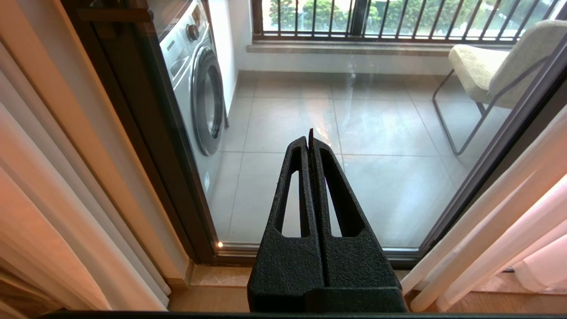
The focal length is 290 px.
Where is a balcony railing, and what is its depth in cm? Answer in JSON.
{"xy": [444, 21], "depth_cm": 49.8}
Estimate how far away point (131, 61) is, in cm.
48.0
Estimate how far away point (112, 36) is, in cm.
44.8
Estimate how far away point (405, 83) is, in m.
0.593
